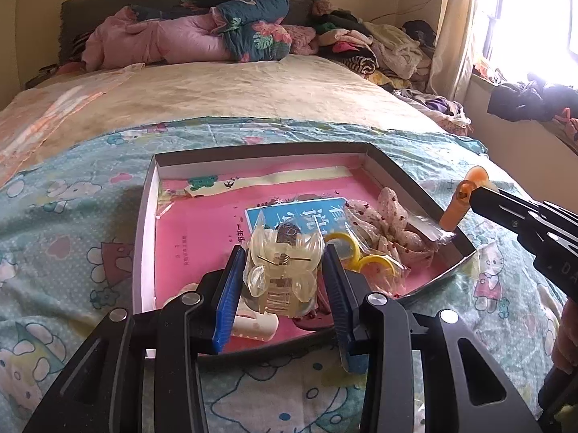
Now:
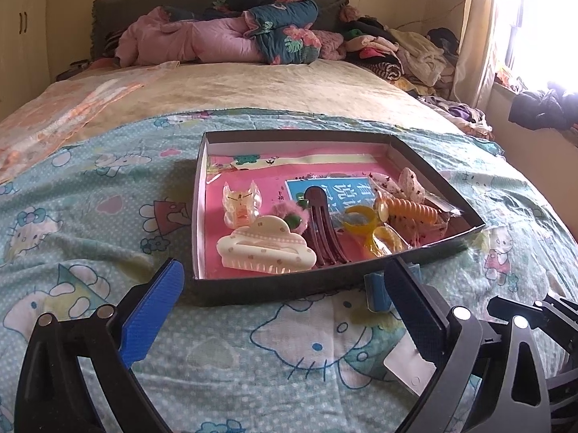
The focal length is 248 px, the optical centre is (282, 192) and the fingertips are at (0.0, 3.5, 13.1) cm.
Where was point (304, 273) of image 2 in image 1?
[265, 340]
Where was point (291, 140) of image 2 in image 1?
[253, 157]
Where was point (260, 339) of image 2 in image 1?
[222, 411]
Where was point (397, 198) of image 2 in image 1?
[377, 227]
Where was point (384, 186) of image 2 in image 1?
[361, 214]
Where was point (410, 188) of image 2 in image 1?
[392, 212]
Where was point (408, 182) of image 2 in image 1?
[389, 205]
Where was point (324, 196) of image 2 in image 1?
[290, 227]
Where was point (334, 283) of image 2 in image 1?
[302, 344]
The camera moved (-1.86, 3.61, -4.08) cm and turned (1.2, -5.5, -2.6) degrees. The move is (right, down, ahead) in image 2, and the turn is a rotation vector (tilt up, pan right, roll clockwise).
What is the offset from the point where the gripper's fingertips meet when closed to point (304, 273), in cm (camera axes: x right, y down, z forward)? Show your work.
Match in image 1: (265, 340)
Lens distortion: too large to triangulate
Depth by eye: about 15.7 cm
Right of the camera: about 1.5 cm
Down from the camera: about 5.3 cm
From the fingertips = (right, down, depth) - fingertips = (1.5, 5.3, 15.7) - (0.0, 3.5, 13.1) = (1.5, 1.8, 2.6) cm
Is that point where the fingertips would close? no
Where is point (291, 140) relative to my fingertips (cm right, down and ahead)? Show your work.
Match in image 1: (253, 157)
Lens distortion: small
With the camera's turn undone = (253, 157) rotated by (-1.2, 5.5, 2.6) degrees = (278, 162)
Disparity in y = 162 - 140 = 22 px
Pixels from centre = 162 - 192 = -30 px
Depth = (focal length * move down - pixels from centre * move ahead) / disparity = (248 * 3.61 - (-30) * (-4.08)) / 22 = (895.28 - 122.4) / 22 = 772.88 / 22 = 35.1 cm
Right of the camera = (x - centre x) * depth / focal length = (291 - 282) * 35.1 / 248 = 1.3 cm
Down from the camera = (y - centre y) * depth / focal length = (140 - 192) * 35.1 / 248 = -7.4 cm
From the fingertips = (right, down, depth) - fingertips = (1.3, -7.4, 35.1) - (0.0, 3.5, 13.1) = (1.3, -10.9, 22.0) cm
Is that point where the fingertips would close? no
